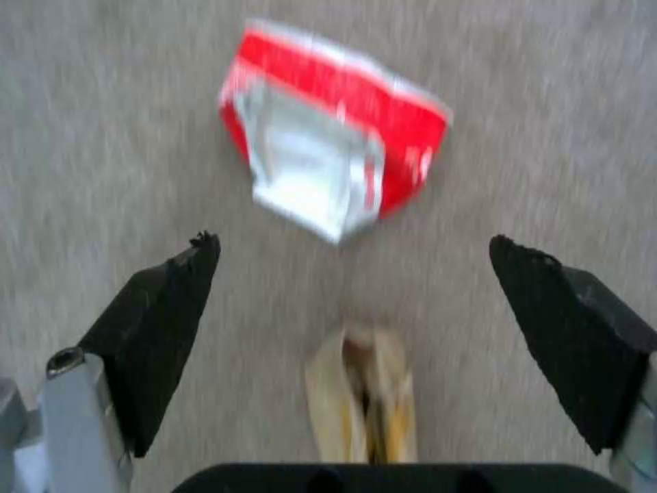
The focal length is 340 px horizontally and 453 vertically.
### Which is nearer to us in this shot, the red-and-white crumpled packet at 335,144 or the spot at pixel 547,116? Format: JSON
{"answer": "red-and-white crumpled packet at 335,144"}

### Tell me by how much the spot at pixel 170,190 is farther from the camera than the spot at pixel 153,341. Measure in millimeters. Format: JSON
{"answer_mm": 157}

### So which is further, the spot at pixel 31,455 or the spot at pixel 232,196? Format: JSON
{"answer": "spot at pixel 232,196"}

